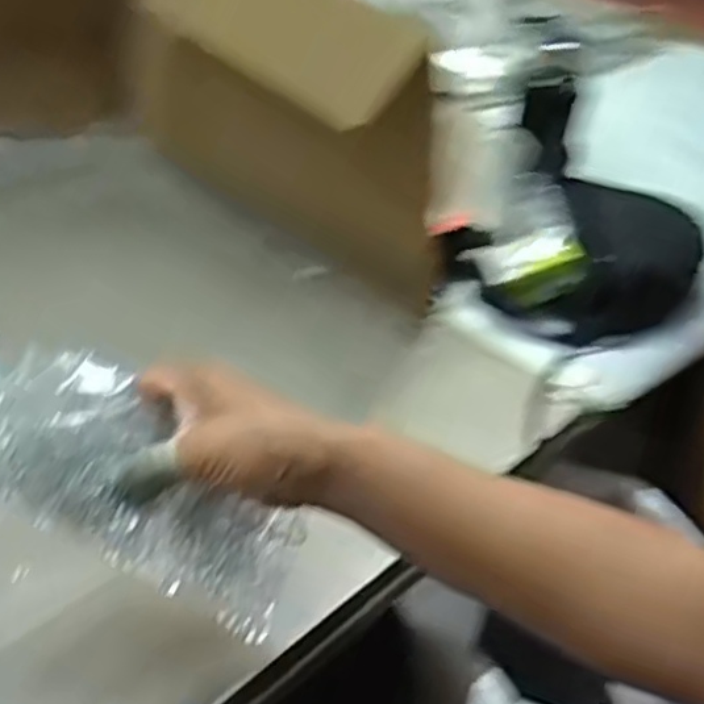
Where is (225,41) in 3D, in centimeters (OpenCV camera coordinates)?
(-13.1, -32.2, 87.6)

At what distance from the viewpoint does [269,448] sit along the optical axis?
412 millimetres

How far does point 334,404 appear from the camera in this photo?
0.769 metres

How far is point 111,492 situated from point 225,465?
0.064m

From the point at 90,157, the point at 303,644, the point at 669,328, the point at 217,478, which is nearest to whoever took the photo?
the point at 217,478

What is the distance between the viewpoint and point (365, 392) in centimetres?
76.0

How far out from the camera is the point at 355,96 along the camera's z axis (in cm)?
85.6

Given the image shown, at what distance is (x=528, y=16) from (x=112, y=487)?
1.575 metres

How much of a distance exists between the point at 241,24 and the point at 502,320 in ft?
1.292

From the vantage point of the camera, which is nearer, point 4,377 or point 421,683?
point 4,377

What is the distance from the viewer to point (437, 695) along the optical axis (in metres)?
0.796

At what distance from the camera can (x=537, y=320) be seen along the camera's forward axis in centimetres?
77.1

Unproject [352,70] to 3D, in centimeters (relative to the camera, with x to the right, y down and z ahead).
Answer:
(0.0, -27.4, 82.2)

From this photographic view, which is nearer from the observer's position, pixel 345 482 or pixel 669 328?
pixel 345 482

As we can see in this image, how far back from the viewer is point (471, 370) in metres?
0.726

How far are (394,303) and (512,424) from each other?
0.496 feet

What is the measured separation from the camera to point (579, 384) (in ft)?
2.282

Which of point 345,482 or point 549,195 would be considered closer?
point 345,482

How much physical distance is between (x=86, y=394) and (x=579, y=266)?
19.01 inches

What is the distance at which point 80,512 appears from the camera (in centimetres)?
42.6

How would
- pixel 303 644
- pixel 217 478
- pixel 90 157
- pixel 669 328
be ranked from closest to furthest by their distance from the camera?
pixel 217 478 → pixel 303 644 → pixel 669 328 → pixel 90 157

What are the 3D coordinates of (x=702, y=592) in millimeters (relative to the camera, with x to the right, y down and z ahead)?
(162, 111, 394)

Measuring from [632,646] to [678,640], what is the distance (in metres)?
0.022
